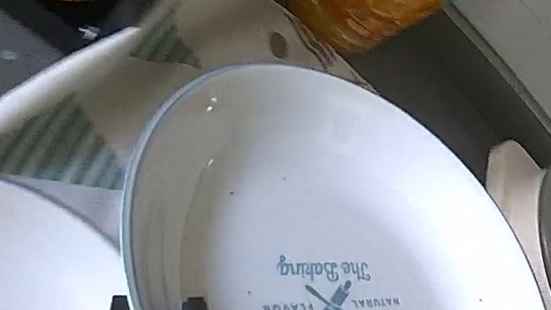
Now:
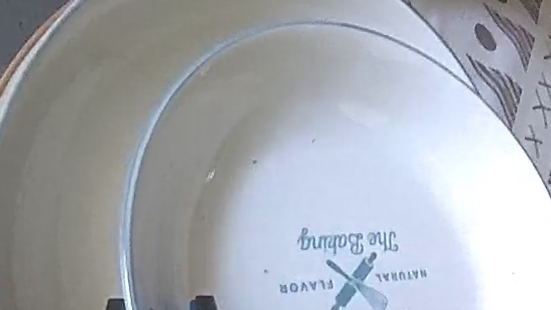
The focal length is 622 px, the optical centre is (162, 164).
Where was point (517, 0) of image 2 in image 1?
hidden
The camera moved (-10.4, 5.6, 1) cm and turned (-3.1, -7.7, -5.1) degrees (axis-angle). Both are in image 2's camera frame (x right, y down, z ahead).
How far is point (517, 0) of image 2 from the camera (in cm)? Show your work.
Same point in image 1: hidden, so can't triangulate
Depth ≈ 32.9 cm
